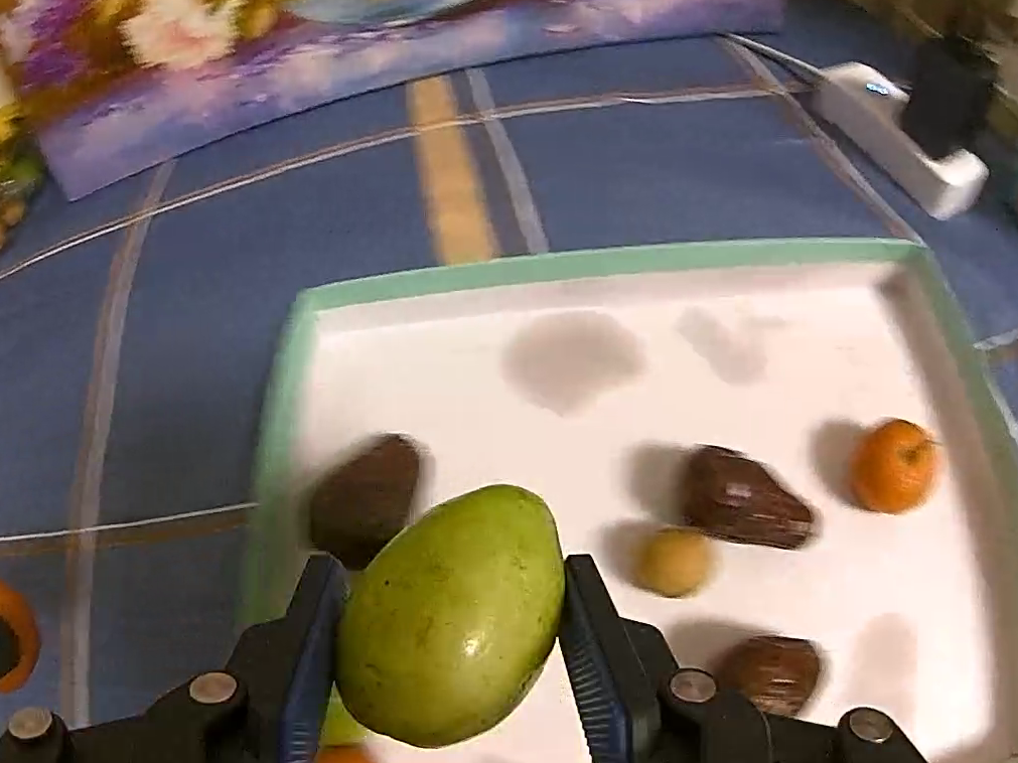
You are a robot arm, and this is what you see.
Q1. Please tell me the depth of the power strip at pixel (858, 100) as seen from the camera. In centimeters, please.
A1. About 27.5 cm.

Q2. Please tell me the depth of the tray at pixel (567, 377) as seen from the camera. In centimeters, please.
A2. About 25.0 cm.

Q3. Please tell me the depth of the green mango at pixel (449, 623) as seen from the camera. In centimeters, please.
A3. About 9.2 cm.

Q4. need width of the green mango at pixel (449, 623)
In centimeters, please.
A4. About 3.6 cm.

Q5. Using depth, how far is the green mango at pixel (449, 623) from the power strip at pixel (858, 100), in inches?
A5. About 15.0 in.

